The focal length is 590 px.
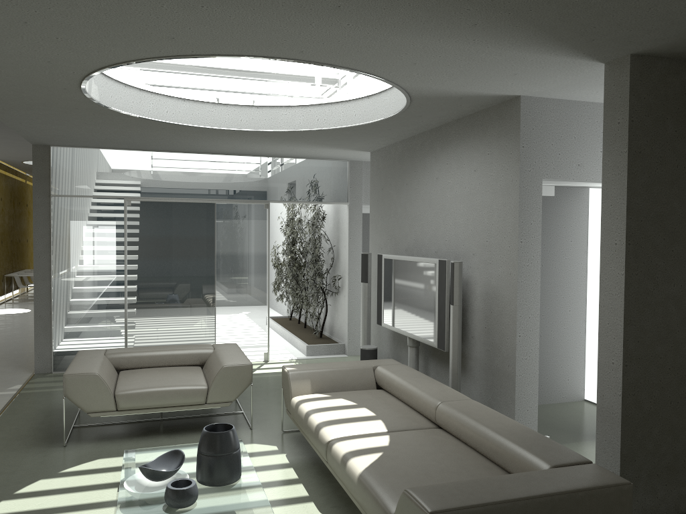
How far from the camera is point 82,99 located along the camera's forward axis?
15.1 feet

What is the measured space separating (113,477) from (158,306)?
3.54 metres

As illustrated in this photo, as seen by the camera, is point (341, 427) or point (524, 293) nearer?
point (341, 427)

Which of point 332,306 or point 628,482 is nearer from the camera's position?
point 628,482

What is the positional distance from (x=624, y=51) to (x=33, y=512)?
4.34 meters

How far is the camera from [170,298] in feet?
24.4

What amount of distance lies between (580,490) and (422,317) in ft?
9.53

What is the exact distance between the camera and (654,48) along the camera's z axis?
3250 millimetres

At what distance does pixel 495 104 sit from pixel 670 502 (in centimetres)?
299

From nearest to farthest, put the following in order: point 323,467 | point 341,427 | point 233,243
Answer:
1. point 341,427
2. point 323,467
3. point 233,243

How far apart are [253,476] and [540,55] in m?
3.00

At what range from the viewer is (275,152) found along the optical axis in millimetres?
7480

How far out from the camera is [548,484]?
2606 millimetres

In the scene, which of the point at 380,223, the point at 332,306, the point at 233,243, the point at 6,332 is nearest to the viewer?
the point at 380,223

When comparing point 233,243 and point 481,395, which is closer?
point 481,395

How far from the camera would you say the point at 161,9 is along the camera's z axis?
2738 millimetres

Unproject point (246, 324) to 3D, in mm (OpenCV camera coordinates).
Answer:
(-1253, 877, 7741)

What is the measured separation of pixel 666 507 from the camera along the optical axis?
355 cm

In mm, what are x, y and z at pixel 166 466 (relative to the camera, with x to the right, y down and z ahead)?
(-1083, 1289, 3646)

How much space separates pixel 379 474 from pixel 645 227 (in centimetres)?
206

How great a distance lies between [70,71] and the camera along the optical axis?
3800 millimetres

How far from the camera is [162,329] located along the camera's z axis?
7421 millimetres

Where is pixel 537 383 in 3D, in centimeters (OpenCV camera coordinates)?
(147, 96, 448)
